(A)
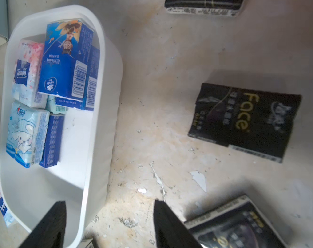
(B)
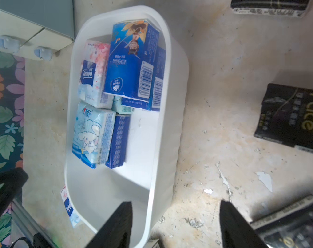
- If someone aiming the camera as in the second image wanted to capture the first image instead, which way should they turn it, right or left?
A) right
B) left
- A
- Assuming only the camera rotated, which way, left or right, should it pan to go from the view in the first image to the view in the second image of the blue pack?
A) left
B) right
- A
